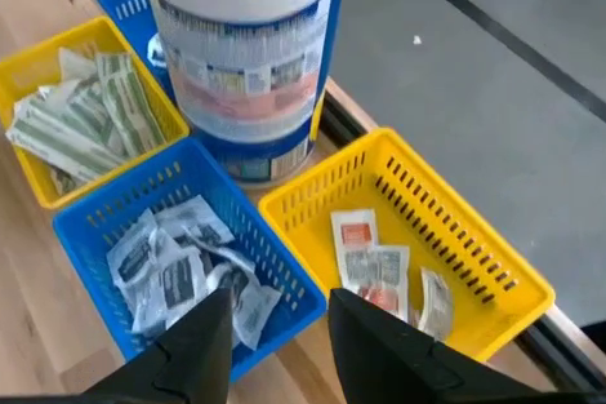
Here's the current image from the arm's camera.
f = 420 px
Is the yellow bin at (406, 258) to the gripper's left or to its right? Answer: right
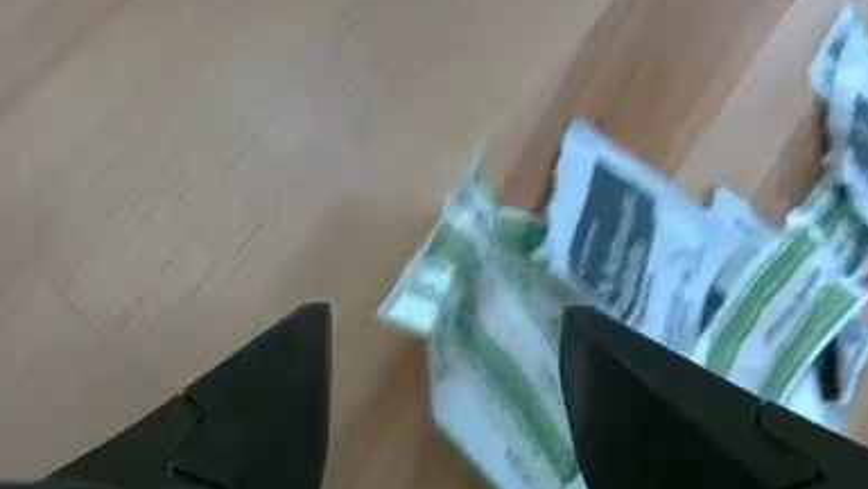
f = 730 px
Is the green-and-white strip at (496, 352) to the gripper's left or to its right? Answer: right
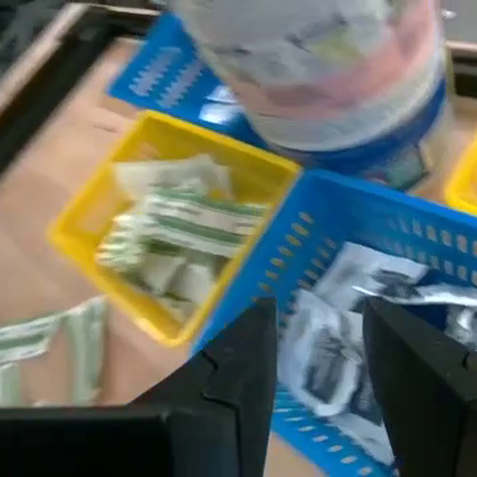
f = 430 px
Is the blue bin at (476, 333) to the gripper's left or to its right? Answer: right
